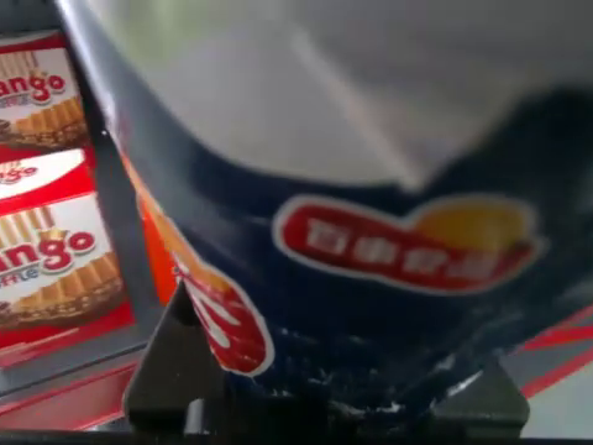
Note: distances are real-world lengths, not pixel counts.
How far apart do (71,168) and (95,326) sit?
0.443ft

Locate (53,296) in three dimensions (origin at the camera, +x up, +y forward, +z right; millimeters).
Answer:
(-53, 278, -174)

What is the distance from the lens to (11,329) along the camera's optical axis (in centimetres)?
27.7

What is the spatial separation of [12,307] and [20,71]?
0.235 metres

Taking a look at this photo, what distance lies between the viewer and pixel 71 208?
0.245 meters

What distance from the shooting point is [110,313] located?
314 millimetres

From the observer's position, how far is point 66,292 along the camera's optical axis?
282 mm

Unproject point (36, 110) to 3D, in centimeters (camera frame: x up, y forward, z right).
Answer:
(11.4, 39.3, -26.4)

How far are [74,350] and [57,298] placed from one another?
0.157 ft

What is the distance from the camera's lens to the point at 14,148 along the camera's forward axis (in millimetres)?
403

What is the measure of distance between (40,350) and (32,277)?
0.238 ft

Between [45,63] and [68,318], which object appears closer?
[68,318]

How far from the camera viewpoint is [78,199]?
0.244m

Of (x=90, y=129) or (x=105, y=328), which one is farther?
(x=90, y=129)

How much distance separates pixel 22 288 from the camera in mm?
261

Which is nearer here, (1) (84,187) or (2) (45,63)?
(1) (84,187)

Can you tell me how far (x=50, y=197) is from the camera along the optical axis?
9.31 inches
